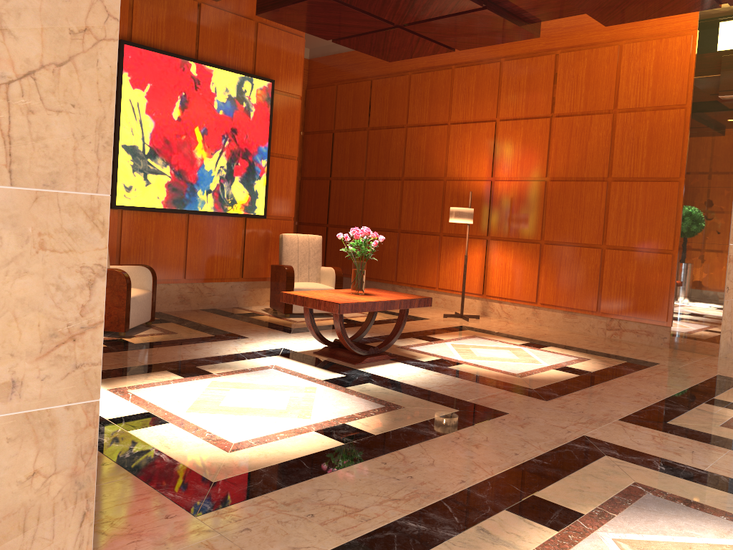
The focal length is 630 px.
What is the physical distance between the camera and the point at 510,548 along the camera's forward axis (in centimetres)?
235

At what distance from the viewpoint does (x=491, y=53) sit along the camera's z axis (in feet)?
28.5

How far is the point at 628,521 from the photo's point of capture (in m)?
2.64

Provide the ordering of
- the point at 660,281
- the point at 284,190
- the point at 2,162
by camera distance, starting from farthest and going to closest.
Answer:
the point at 284,190
the point at 660,281
the point at 2,162

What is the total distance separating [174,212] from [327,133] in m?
4.35

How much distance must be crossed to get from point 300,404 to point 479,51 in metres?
6.43

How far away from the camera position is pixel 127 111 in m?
6.61

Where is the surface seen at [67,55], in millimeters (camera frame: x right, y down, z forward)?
(-808, -524, 1714)

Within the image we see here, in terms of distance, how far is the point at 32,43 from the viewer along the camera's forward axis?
5.41 feet

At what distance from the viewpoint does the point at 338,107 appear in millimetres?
10680

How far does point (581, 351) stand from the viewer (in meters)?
6.47

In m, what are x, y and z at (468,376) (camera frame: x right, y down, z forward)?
(0.81, 1.01, 5.05)

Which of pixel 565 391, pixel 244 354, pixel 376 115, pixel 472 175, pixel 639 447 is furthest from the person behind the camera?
pixel 376 115

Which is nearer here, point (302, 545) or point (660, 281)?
point (302, 545)

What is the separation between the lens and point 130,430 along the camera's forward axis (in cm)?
332

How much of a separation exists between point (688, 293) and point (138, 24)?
6.57 metres

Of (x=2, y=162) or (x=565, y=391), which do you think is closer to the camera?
(x=2, y=162)

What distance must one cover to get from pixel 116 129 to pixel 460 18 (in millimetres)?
3695

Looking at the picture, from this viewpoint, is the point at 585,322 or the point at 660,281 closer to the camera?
the point at 660,281

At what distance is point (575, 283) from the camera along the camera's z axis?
7.77 meters

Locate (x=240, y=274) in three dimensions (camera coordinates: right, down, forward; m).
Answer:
(-1.57, 0.31, 7.92)

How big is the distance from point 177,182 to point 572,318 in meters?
4.99

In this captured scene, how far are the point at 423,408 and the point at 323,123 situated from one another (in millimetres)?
7656
